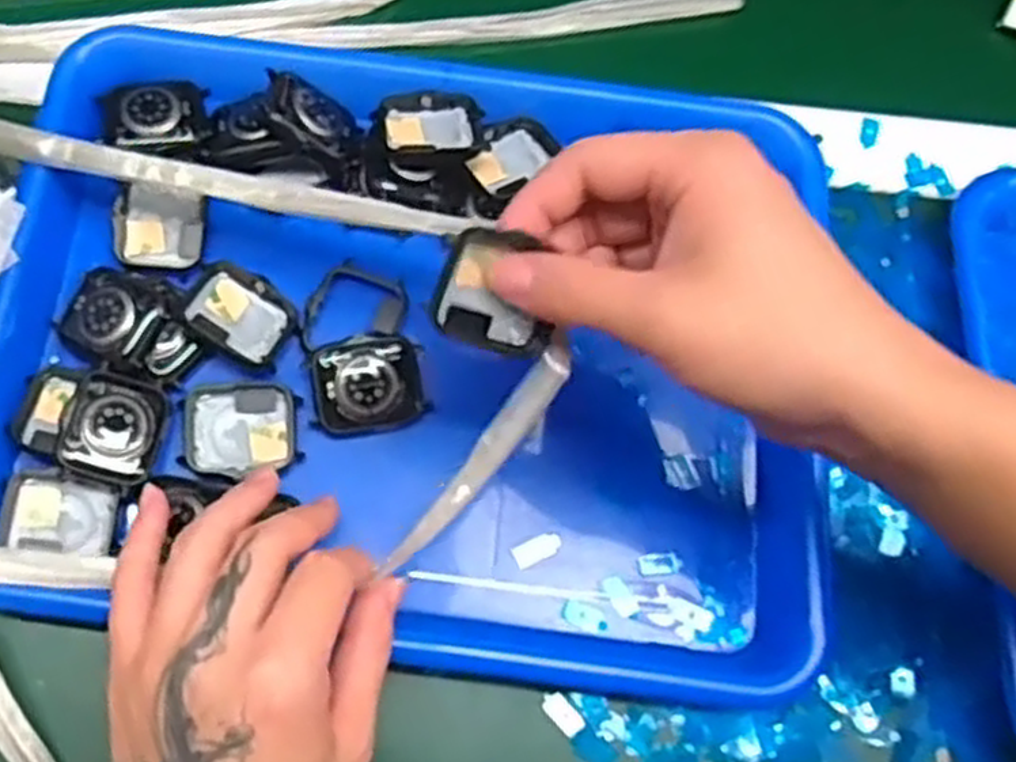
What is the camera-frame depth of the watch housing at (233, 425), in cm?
40.4
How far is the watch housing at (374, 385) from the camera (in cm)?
40.6
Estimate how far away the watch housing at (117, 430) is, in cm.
39.1
